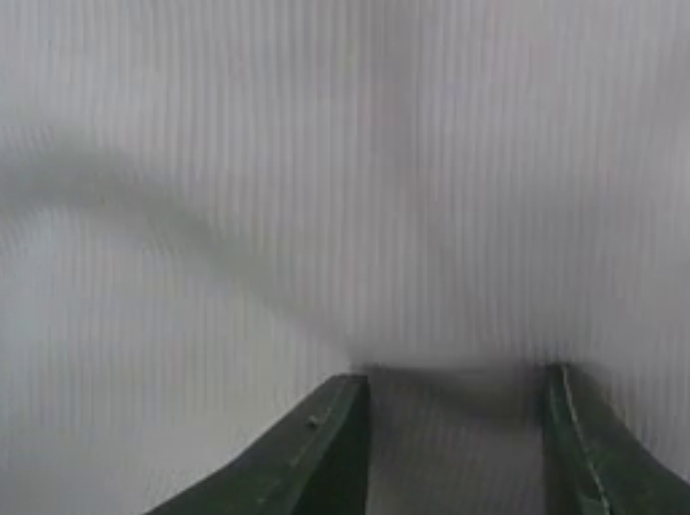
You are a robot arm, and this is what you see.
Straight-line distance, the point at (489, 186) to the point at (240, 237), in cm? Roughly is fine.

4cm

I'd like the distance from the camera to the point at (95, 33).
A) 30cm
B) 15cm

B

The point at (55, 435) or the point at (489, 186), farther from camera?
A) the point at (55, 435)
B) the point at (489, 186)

A

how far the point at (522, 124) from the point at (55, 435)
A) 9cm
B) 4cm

A

